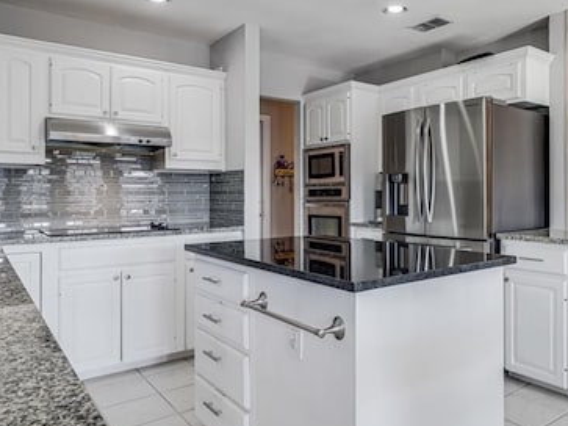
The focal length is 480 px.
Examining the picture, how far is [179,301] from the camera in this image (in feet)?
11.4

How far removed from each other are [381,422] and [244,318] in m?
0.70

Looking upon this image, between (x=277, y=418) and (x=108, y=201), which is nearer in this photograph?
(x=277, y=418)

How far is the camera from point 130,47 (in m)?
3.92

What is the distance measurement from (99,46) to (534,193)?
3.40 m

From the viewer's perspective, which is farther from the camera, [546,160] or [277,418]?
[546,160]

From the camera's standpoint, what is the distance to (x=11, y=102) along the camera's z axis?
129 inches

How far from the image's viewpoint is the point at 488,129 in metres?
3.03

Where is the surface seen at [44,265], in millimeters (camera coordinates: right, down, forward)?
(-1405, 309, 3042)

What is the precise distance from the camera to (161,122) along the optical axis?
12.3ft

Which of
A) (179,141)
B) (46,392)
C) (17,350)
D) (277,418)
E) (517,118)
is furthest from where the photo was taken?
(179,141)

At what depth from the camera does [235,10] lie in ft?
11.3

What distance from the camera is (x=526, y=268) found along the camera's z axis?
109 inches

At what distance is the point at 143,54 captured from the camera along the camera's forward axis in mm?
3970

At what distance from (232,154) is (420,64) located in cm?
201

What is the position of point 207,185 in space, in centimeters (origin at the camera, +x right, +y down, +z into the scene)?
(-65, -24, 432)

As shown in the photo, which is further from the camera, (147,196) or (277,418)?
(147,196)

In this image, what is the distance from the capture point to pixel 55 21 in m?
3.64

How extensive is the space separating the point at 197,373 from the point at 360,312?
123 cm

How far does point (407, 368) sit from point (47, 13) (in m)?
3.50

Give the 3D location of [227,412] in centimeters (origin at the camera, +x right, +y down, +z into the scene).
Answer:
(-23, 85, 210)

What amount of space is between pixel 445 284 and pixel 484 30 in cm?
286

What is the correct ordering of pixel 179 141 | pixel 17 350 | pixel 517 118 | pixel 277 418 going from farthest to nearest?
1. pixel 179 141
2. pixel 517 118
3. pixel 277 418
4. pixel 17 350
